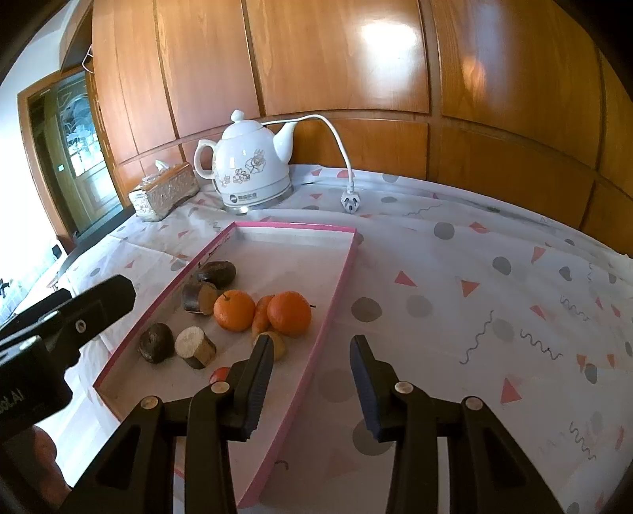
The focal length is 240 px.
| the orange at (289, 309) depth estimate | 20.3 centimetres |
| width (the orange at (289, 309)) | 3.8 centimetres |
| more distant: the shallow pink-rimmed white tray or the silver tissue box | the silver tissue box |
